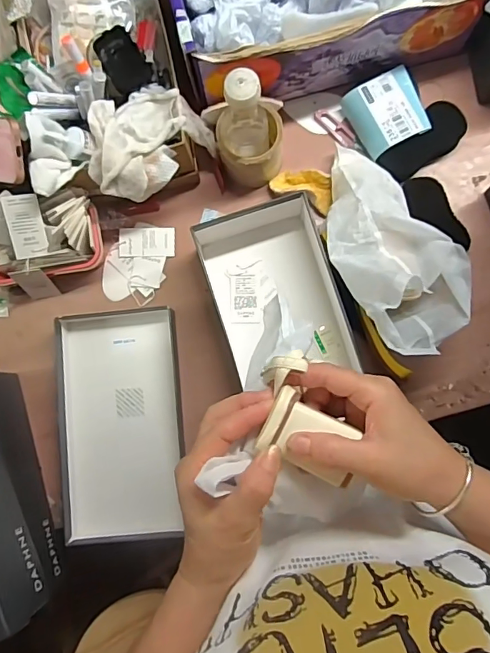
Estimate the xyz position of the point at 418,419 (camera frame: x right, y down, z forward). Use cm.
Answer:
(11.8, 6.3, 32.0)

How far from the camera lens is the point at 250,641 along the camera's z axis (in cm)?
26.0

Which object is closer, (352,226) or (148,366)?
(352,226)

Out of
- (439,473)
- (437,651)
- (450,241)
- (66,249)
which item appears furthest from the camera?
(66,249)

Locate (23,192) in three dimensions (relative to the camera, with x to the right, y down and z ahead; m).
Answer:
(-0.270, -0.163, 0.576)

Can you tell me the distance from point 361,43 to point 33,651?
1.360 metres

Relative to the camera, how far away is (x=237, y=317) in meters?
0.668

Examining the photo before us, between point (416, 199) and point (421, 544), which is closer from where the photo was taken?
point (421, 544)

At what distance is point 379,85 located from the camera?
650 millimetres

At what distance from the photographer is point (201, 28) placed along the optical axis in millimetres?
586

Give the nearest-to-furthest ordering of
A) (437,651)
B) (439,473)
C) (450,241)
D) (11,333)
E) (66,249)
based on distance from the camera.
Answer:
(437,651) < (439,473) < (450,241) < (66,249) < (11,333)

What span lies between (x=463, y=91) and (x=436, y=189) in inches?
6.49

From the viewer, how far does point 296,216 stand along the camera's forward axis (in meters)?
0.677

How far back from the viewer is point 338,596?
27.6 centimetres

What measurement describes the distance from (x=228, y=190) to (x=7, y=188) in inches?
11.53

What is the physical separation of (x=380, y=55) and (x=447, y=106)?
0.115 metres

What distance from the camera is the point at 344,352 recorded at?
0.650m

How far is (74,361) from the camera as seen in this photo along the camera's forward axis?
0.675 meters

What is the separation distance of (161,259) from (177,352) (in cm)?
13.7

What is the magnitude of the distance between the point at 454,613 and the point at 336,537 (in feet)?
0.401

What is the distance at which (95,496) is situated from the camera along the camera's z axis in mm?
644

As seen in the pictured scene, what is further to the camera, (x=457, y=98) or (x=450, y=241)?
(x=457, y=98)

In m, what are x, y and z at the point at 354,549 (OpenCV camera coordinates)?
(0.078, 0.159, 0.338)
